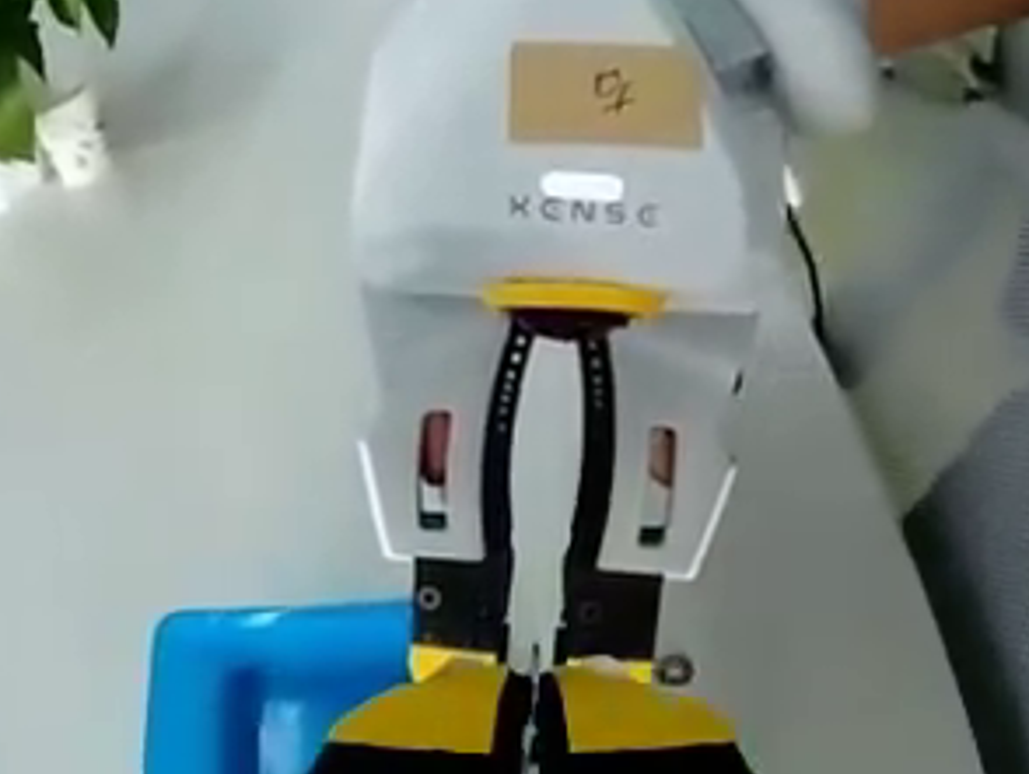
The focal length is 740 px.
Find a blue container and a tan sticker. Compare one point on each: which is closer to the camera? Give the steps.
Blue container: pixel (250, 691), depth ≈ 26.2 cm
Tan sticker: pixel (575, 89), depth ≈ 9.4 cm
Compare the depths: 9.4 < 26.2
Answer: tan sticker
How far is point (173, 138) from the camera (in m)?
0.582
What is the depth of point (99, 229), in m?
0.495
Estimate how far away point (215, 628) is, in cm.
24.0
